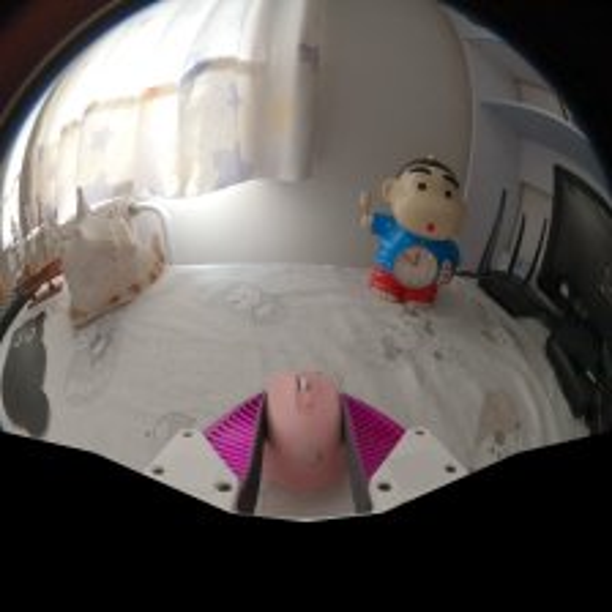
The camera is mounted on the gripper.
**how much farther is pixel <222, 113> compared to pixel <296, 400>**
21.3 centimeters.

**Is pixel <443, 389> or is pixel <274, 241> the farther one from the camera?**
I think pixel <274, 241>.

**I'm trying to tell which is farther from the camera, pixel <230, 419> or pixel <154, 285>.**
The more distant is pixel <154, 285>.

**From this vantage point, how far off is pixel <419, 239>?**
I'd estimate 29.8 centimeters.

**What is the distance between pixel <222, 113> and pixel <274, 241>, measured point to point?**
roughly 39.0 centimeters

